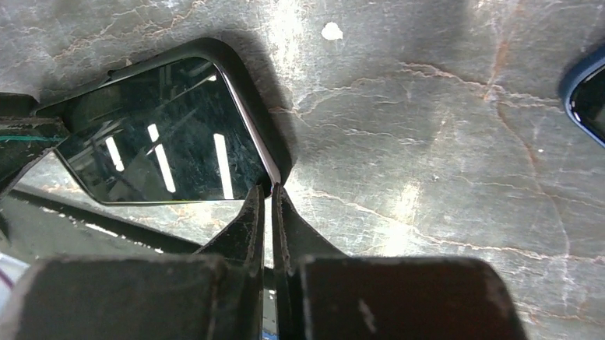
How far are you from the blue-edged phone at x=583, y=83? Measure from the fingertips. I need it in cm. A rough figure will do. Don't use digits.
Eleven centimetres
